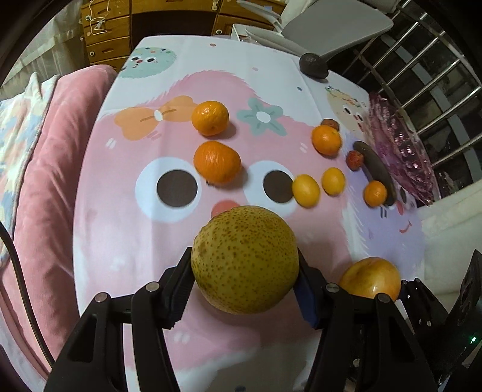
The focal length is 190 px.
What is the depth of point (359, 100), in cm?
37.2
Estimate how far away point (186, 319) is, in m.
0.143
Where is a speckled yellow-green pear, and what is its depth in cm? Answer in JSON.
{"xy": [241, 250], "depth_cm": 8.0}
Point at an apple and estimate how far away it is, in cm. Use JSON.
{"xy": [370, 277], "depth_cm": 11.6}
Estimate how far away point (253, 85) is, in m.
0.254
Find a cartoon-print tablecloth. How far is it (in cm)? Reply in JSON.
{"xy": [126, 241], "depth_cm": 14.9}
